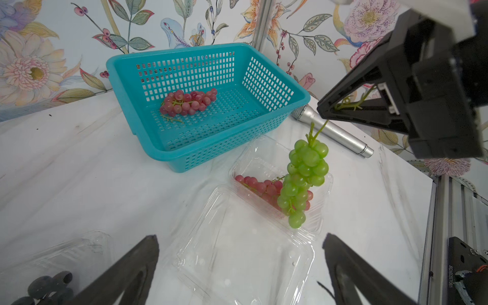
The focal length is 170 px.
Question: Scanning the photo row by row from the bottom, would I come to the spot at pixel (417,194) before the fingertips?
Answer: Nope

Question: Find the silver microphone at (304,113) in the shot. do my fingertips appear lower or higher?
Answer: Lower

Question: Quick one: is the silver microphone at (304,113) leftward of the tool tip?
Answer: Nope

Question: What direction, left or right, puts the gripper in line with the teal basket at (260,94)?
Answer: right

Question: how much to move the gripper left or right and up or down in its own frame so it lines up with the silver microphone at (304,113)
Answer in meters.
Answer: 0.168 to the right; 0.041 down

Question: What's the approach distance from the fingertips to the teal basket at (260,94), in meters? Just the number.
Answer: 0.426

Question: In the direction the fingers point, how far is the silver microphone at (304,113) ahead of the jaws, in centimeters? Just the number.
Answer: 38.8

